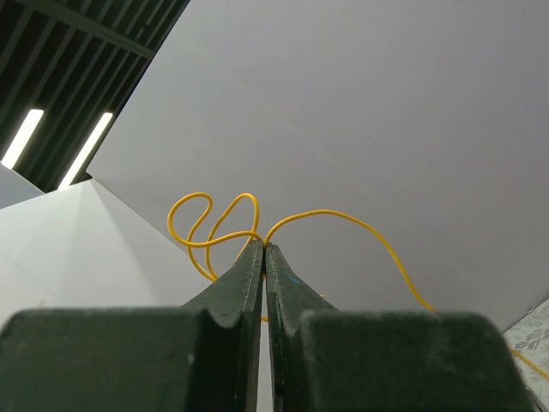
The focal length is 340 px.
1. What distance separates the spot at pixel (371, 236) from the spot at pixel (201, 19) (cm)? Roughly is fine.
57 cm
2. What distance separates the spot at pixel (17, 87) from the spot at pixel (397, 74) (cm)? Roughly is fine.
219 cm
3. What distance separates the spot at pixel (111, 77) from the spot at pixel (286, 118) (cm)? Roughly is fine.
235 cm
4. Compute the depth of the spot at pixel (397, 74) in camera coordinates. Give it in cm. Roughly is fine.
64 cm
5. How far off is the spot at pixel (171, 185) from whoever took this picture (cm)? Roughly is fine.
77 cm
6. Compute the depth of the spot at pixel (17, 87) in camera coordinates. Give it in cm. Roughly is fine.
194 cm
7. Compare the depth of the spot at pixel (201, 19) and the spot at pixel (111, 77). Which is farther?
The spot at pixel (111, 77)
